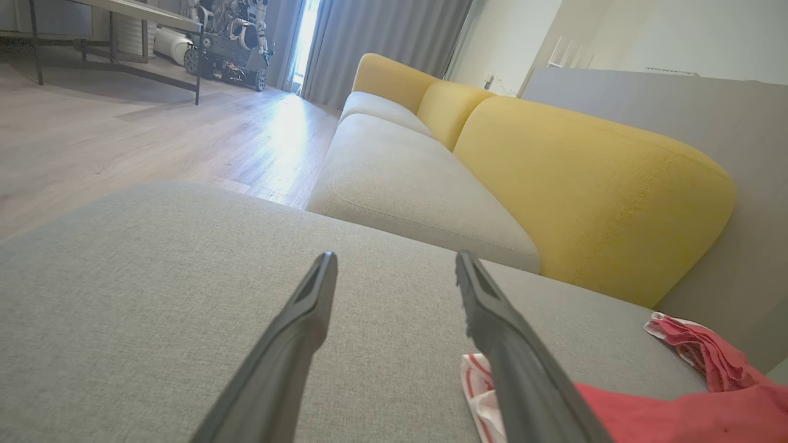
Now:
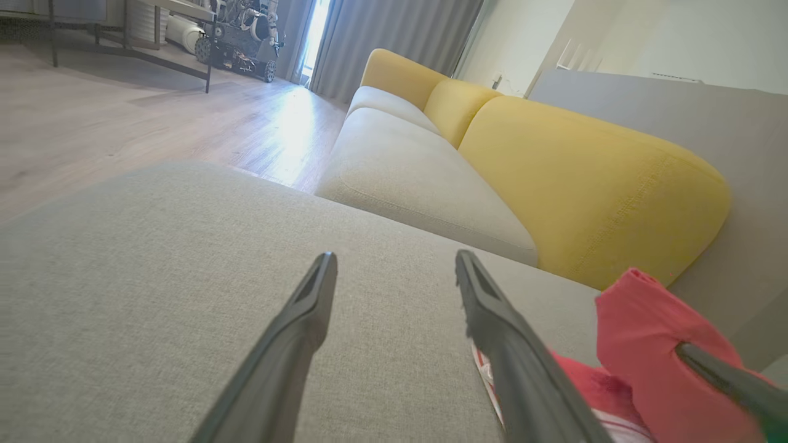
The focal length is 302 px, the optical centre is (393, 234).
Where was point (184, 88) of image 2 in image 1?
[174, 100]
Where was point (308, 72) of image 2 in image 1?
[299, 80]
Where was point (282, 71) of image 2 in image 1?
[273, 80]
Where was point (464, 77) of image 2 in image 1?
[456, 78]
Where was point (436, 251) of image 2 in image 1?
[435, 265]
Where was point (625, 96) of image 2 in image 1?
[620, 92]
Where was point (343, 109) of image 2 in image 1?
[336, 116]
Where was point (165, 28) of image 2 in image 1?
[153, 41]
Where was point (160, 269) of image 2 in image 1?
[131, 310]
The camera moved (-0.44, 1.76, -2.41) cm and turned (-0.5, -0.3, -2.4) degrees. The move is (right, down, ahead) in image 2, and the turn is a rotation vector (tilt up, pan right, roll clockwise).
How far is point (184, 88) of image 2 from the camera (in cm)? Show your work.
Same point in image 1: (174, 100)
Lens distortion: small
Without the rotation = (174, 100) rotated by (0.5, 0.3, 2.4) degrees = (181, 88)
Disparity in x = 181 - 184 = -3 px, too small to triangulate
Depth ≈ 180.2 cm
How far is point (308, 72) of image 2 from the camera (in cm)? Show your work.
Same point in image 1: (299, 80)
Lens distortion: small
Without the rotation = (299, 80) rotated by (0.5, 0.3, 2.4) degrees = (307, 73)
Disparity in x = 307 - 308 = -1 px, too small to triangulate
Depth ≈ 336.9 cm
